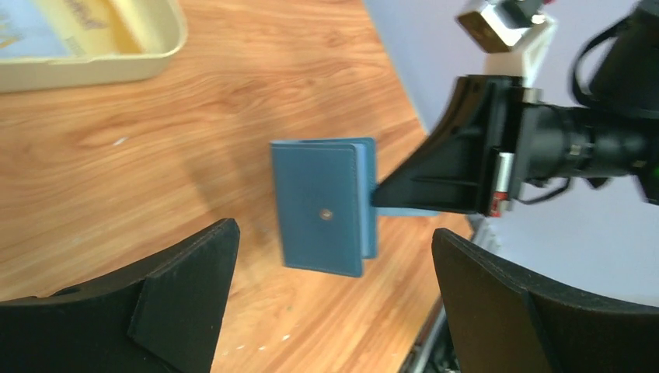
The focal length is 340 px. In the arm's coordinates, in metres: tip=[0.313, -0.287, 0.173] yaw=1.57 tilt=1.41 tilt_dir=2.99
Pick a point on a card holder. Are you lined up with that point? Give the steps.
Card holder: pixel (323, 167)
Spot straight below the gripper: (187, 283)
Offset right in the image ≈ 0.033 m
Offset up in the image ≈ 0.068 m
Image right, in the arm's axes = (cos(yaw), sin(yaw)) = (cos(1.57), sin(1.57)) = (0.001, 1.000)
Image up, in the arm's axes = (-sin(yaw), cos(yaw)) = (-1.000, 0.001)
Move = offset right × image right + offset up × image up = 0.033 × (0.001, 1.000) + 0.068 × (-1.000, 0.001) = (-0.068, 0.033) m
Goal = tip + move = (0.313, -0.287) + (-0.068, 0.033) = (0.245, -0.254) m
Distance to move = √((-0.068)² + 0.033²) = 0.076 m
Lined up (within 0.02 m)? 0.076 ≥ 0.02, so no
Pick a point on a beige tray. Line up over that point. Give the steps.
Beige tray: pixel (154, 17)
Spot straight below the gripper: (187, 283)
Offset right in the image ≈ -0.086 m
Offset up in the image ≈ 0.212 m
Image right, in the arm's axes = (cos(yaw), sin(yaw)) = (cos(1.57), sin(1.57)) = (0.001, 1.000)
Image up, in the arm's axes = (-sin(yaw), cos(yaw)) = (-1.000, 0.001)
Move = offset right × image right + offset up × image up = -0.086 × (0.001, 1.000) + 0.212 × (-1.000, 0.001) = (-0.212, -0.086) m
Goal = tip + move = (0.313, -0.287) + (-0.212, -0.086) = (0.101, -0.373) m
Distance to move = √((-0.212)² + (-0.086)²) = 0.229 m
Already lined up (within 0.02 m)? 0.229 ≥ 0.02, so no
